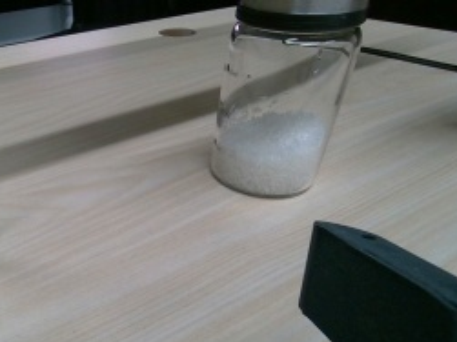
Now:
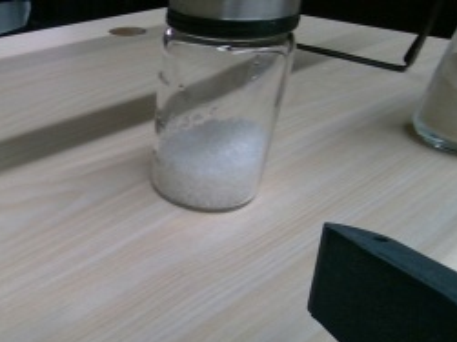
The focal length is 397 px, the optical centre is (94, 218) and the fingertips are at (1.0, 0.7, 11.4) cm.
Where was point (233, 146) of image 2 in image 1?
[294, 135]
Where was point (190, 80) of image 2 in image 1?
[255, 74]
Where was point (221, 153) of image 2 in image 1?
[281, 142]
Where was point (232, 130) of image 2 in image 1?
[292, 121]
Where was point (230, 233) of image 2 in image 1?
[287, 217]
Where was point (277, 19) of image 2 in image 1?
[346, 13]
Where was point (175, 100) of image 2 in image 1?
[238, 93]
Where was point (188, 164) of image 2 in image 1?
[249, 152]
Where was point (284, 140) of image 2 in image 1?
[342, 135]
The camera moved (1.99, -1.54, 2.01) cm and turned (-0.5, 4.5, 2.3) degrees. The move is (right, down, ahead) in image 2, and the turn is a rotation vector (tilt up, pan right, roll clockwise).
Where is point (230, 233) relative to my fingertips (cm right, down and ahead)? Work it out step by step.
Match in image 1: (287, 217)
Lens distortion: small
Corrected for the turn = (287, 217) rotated by (0.5, -4.5, -2.3) degrees = (250, 207)
Disparity in y = 207 - 233 = -26 px
Pixels from centre = 207 - 218 = -11 px
Depth = (focal length * move down - pixels from centre * move ahead) / disparity = (397 * (-1.54) - (-11) * 2.01) / (-26) = (-611.38 - (-22.11)) / (-26) = -589.27 / (-26) = 22.7 cm
Right of the camera = (x - centre x) * depth / focal length = (230 - 94) * 22.7 / 397 = 7.8 cm
Down from the camera = (y - centre y) * depth / focal length = (233 - 218) * 22.7 / 397 = 0.9 cm
Offset = (right, down, depth) - fingertips = (7.8, 0.9, 22.7) - (1.0, 0.7, 11.4) = (6.8, 0.2, 11.3) cm
Between the fingers? no
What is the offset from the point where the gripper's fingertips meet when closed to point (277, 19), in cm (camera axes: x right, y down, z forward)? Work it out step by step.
Match in image 1: (346, 13)
Lens distortion: small, but the shift is too small to rely on once the turn is undone
Depth by eye ~ 18.6 cm
Right of the camera ~ 8.7 cm
Down from the camera ~ -9.5 cm
Offset = (right, down, depth) - fingertips = (8.7, -9.5, 18.6) - (1.0, 0.7, 11.4) = (7.7, -10.2, 7.2) cm
Between the fingers? no
